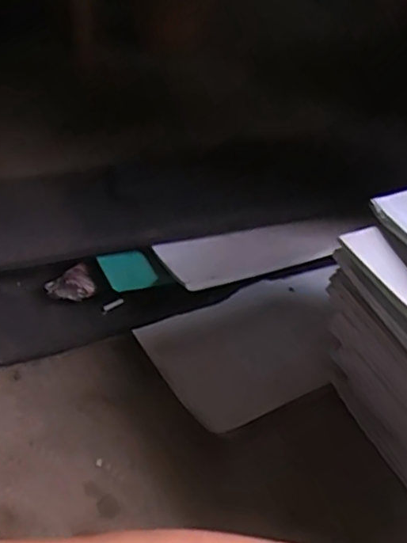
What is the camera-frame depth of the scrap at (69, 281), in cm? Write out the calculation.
Opposite edges: (47, 295), (89, 272)
True size across the view ~ 6.3 cm
Size in pixels = sqrt((89 - 47)**2 + (295 - 272)**2) = 48 px
Focal length ~ 590 px
Distance = focal length * true size / size in pixels = 590 * 6.3 / 48 = 77.4 cm
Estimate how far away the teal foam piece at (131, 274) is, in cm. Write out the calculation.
Opposite edges: (96, 257), (157, 278)
True size across the view ~ 8.5 cm
Size in pixels = sqrt((157 - 96)**2 + (278 - 257)**2) = 65 px
Distance = focal length * true size / size in pixels = 590 * 8.5 / 65 = 77.2 cm
